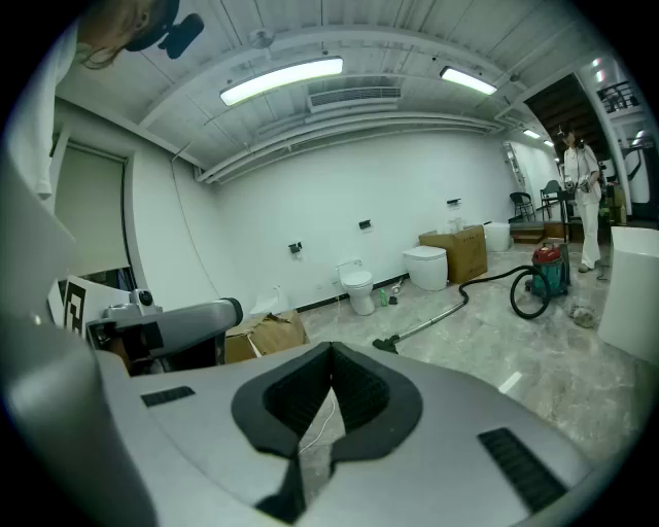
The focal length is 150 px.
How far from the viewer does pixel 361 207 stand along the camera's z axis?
7.646 feet

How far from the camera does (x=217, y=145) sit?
1673 mm

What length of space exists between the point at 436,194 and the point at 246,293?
371.8cm

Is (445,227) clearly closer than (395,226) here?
Yes

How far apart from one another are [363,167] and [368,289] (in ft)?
6.30

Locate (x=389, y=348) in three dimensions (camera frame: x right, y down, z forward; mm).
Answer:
(471, 686, 1108)

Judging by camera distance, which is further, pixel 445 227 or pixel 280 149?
pixel 280 149

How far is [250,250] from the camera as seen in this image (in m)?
2.37

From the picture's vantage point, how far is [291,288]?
97.82 inches

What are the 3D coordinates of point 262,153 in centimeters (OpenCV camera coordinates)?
(-100.6, -159.9, 190.5)

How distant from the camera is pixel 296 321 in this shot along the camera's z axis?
126.2 cm

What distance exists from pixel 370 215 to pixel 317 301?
5.319ft

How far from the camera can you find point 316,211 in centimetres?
232.5

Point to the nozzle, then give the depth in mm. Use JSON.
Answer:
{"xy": [386, 345], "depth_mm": 1157}

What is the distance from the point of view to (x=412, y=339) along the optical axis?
3.735ft

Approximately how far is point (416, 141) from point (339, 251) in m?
2.48

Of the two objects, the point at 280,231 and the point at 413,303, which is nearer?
the point at 413,303

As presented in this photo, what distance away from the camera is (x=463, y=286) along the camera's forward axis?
1.53 metres
